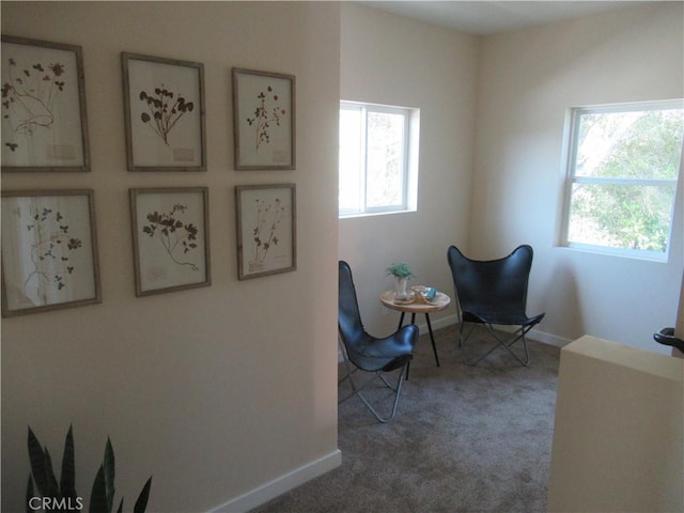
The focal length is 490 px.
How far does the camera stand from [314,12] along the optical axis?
2.19 meters

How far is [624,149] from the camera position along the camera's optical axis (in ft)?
13.0

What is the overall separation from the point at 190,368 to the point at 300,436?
2.51ft

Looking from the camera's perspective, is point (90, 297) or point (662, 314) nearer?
point (90, 297)

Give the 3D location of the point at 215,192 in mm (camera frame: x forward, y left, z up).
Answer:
(2023, 521, 262)

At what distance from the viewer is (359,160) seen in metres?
4.05

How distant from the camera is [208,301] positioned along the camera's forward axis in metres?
2.08

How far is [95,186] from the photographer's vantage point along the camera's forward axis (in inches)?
67.5

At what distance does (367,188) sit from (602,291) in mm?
2161

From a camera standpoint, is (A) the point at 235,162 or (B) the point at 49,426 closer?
(B) the point at 49,426

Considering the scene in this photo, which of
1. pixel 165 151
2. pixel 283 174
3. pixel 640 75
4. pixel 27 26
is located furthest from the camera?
pixel 640 75

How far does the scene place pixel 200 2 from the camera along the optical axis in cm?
186

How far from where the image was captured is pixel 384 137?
422 cm

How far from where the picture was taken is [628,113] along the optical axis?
392 cm

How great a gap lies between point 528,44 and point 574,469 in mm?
3913

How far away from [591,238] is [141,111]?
384 cm

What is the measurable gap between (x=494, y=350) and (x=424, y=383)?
97 centimetres

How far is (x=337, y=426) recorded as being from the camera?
9.24 ft

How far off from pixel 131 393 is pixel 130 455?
10.1 inches

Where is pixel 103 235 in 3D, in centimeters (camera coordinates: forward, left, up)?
(175, 85, 7)

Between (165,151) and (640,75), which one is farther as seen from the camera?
(640,75)

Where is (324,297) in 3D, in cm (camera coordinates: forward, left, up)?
(249, 9, -21)

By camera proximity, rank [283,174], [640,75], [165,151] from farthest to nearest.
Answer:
[640,75] > [283,174] > [165,151]
